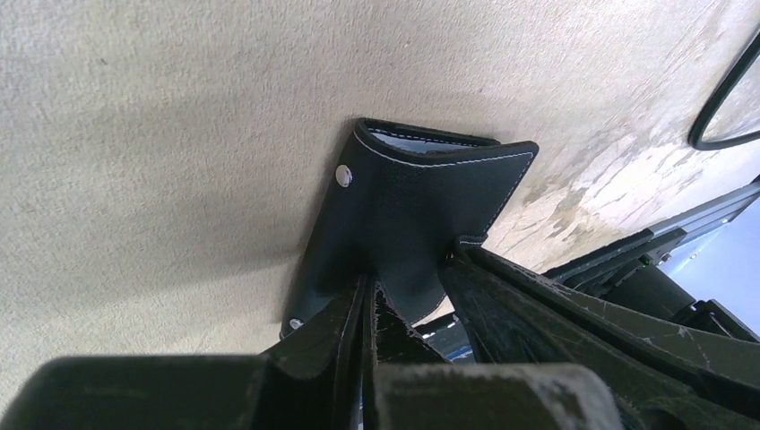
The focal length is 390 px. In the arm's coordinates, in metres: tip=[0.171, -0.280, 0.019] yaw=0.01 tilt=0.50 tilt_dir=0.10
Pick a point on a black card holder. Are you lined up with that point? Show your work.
Black card holder: at (423, 184)
Spot straight below the gripper: (347, 252)
Offset right in the image ≈ 0.020 m
Offset up in the image ≈ 0.045 m
Image right, in the arm's axes = (cos(yaw), sin(yaw)) = (cos(0.01), sin(0.01)) = (1.000, 0.010)
Image up, in the arm's axes = (-sin(yaw), cos(yaw)) = (-0.010, 1.000)
Move = offset right · image right + offset up · image up = 0.020 · (1.000, 0.010) + 0.045 · (-0.010, 1.000) = (0.020, 0.045) m
New position = tip + move = (0.171, -0.280) + (0.020, 0.045) = (0.191, -0.235) m
Distance to move = √(0.020² + 0.045²) = 0.049 m
Lined up (within 0.02 m)? 0.049 ≥ 0.02, so no
